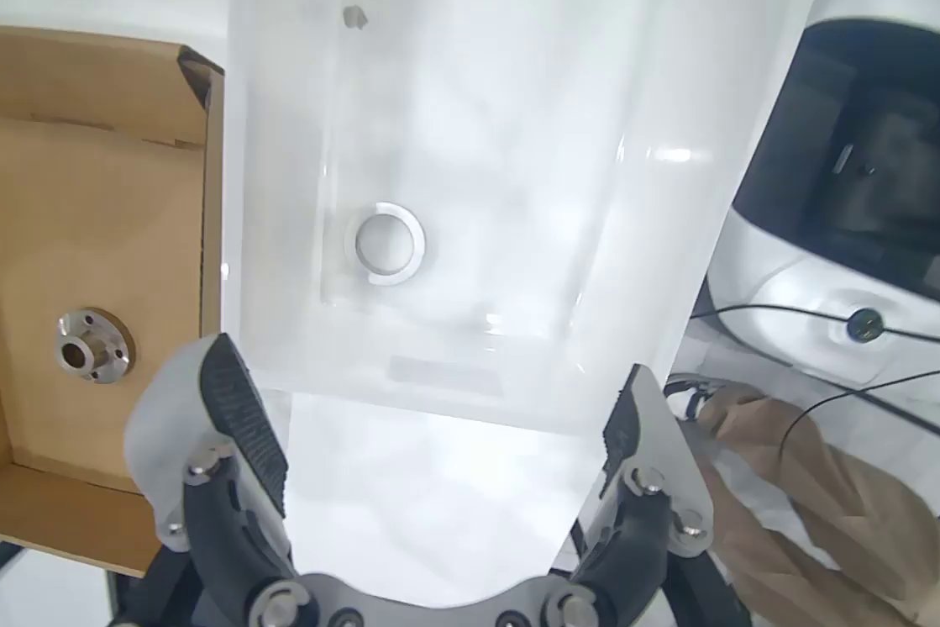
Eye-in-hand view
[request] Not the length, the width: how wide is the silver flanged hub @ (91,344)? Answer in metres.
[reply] 0.055 m.
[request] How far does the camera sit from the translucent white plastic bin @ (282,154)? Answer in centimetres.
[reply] 22.9 cm.
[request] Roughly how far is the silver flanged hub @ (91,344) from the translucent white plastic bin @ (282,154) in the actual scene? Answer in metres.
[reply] 0.191 m.
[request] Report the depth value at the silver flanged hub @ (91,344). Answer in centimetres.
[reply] 27.4 cm.
